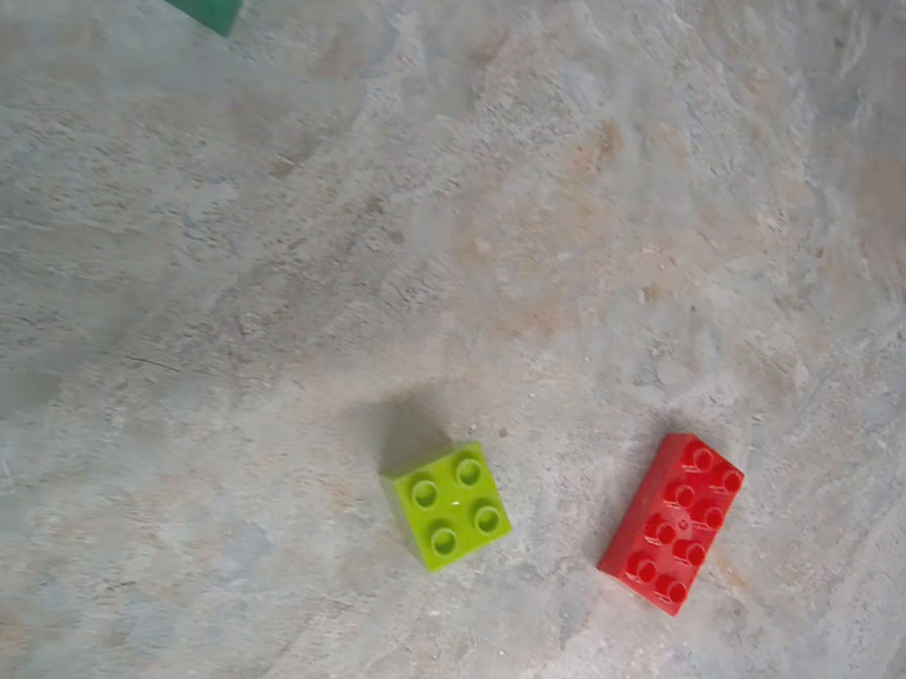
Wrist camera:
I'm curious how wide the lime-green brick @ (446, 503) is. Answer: I'd estimate 1.2in.
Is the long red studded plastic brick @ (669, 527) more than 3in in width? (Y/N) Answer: N
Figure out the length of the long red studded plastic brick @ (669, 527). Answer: My estimate is 2.4in.
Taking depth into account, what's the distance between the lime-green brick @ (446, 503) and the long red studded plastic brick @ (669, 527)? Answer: I get 3.7in.
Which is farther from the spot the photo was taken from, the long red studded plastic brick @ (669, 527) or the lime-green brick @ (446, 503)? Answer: The long red studded plastic brick.
